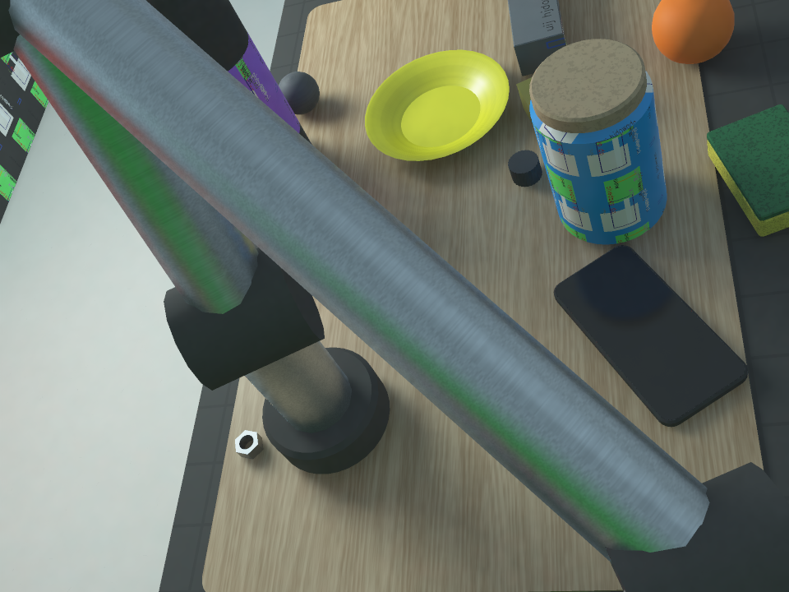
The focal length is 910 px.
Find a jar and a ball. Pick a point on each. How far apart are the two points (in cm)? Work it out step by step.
Jar: at (599, 140), depth ≈ 62.3 cm
Ball: at (300, 91), depth ≈ 90.1 cm
Offset across the image ≈ 25.3 cm
Depth offset = 90.1 - 62.3 = 27.8 cm
Straight-line distance = √(offset across the image² + depth offset²) = √(25.3² + 27.8²) = 37.6 cm
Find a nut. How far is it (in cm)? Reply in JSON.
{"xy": [245, 440], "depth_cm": 72.9}
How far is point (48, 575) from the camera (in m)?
1.591
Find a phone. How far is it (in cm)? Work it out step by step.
Location: (650, 335)
Edge pixels: (611, 366), (685, 303)
Span in pixels = √((685 - 611)² + (366 - 303)²) = 97 px
Physical span ≈ 7.3 cm
Depth = focal length · physical span / span in pixels = 910 · 7.3 / 97 = 68.5 cm
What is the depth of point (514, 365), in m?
0.408
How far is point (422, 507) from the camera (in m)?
0.653
